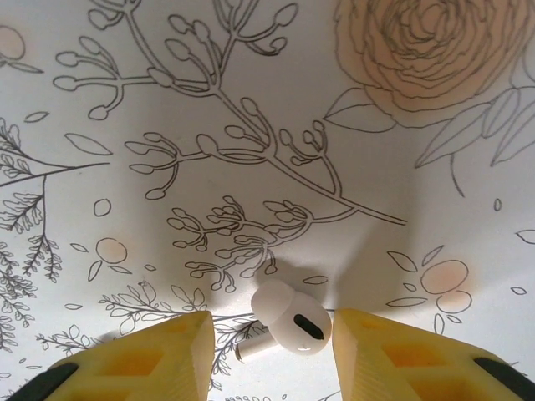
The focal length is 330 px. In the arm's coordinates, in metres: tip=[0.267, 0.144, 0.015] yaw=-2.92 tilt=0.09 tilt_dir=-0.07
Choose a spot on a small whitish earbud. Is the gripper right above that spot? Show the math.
Small whitish earbud: at (296, 319)
Spot straight below the gripper: (274, 324)
Error right in the image ≈ 0.006 m
Error up in the image ≈ 0.006 m
Image right, in the arm's axes = (cos(yaw), sin(yaw)) = (cos(-2.92), sin(-2.92)) = (-0.976, -0.220)
Image up, in the arm's axes = (-sin(yaw), cos(yaw)) = (0.220, -0.976)
Move = error right × image right + error up × image up = 0.006 × (-0.976, -0.220) + 0.006 × (0.220, -0.976) = (-0.005, -0.007) m
Goal = tip + move = (0.267, 0.144) + (-0.005, -0.007) = (0.262, 0.137) m
Distance to move = √((-0.005)² + (-0.007)²) = 0.009 m
Lined up (within 0.02 m)? 0.009 < 0.02, so yes
